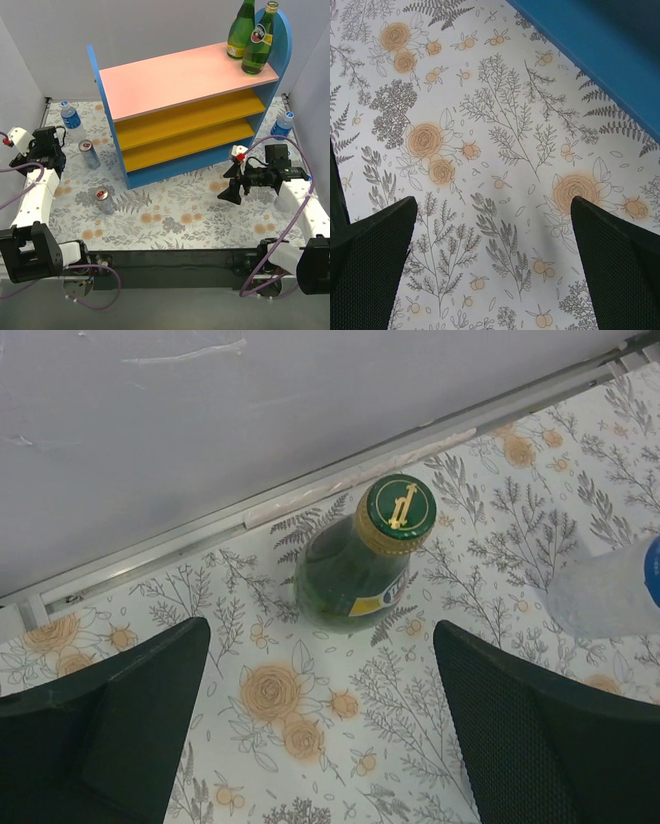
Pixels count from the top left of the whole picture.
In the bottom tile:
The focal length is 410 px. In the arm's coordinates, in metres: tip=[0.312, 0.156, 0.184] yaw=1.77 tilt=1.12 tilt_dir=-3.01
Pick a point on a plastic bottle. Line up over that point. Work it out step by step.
Plastic bottle: pixel (608, 593)
Where the gripper would land: (292, 656)
Error right in the picture ~ 0.212 m
Error up in the picture ~ 0.040 m
Picture right, in the arm's axes = (cos(yaw), sin(yaw)) = (cos(1.77), sin(1.77)) = (-0.198, 0.980)
Picture up, in the arm's axes = (-sin(yaw), cos(yaw)) = (-0.980, -0.198)
Move = error right * picture right + error up * picture up = 0.212 * (-0.198, 0.980) + 0.040 * (-0.980, -0.198) = (-0.081, 0.200) m
Target = tip + move = (0.312, 0.156) + (-0.081, 0.200) = (0.231, 0.356) m
Length of the move = sqrt((-0.081)**2 + 0.200**2) = 0.216 m
Already lined up (within 0.02 m)? 0.216 >= 0.02, so no
